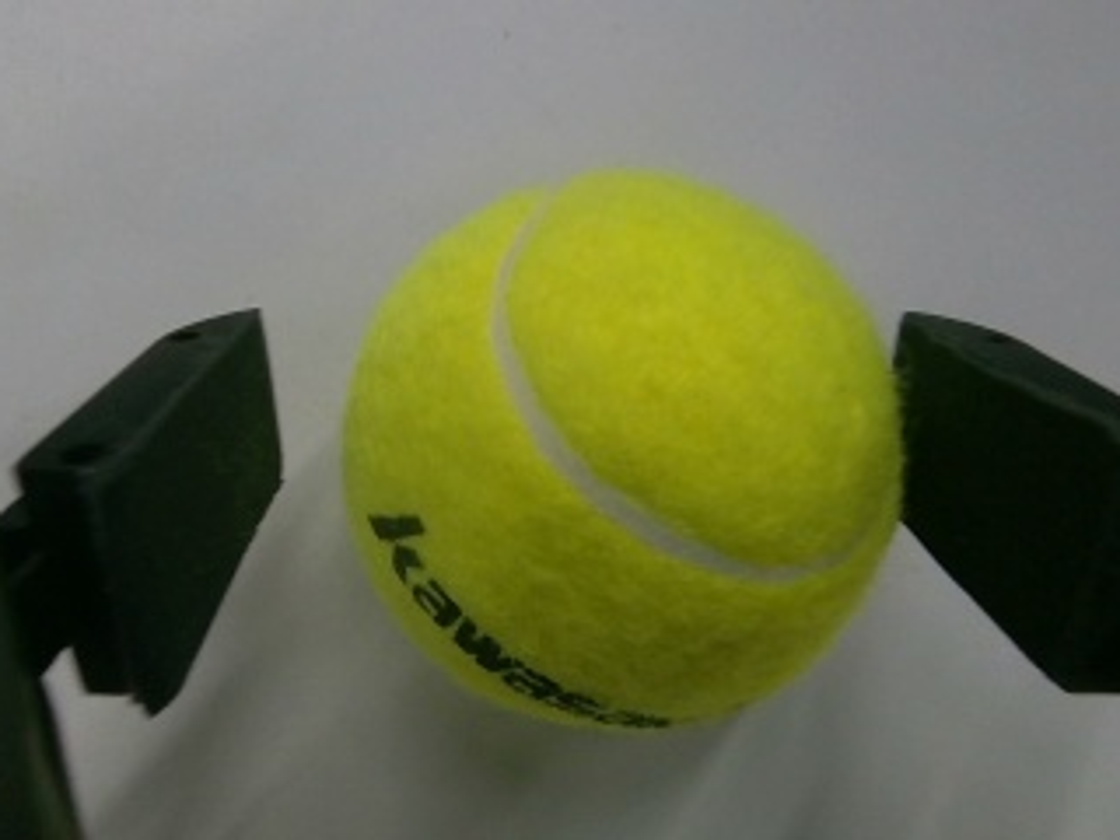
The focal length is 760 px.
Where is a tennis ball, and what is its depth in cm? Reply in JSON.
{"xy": [624, 421], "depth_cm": 6.4}
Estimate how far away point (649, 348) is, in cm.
6.6
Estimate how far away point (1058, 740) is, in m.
0.126
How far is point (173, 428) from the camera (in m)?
0.075
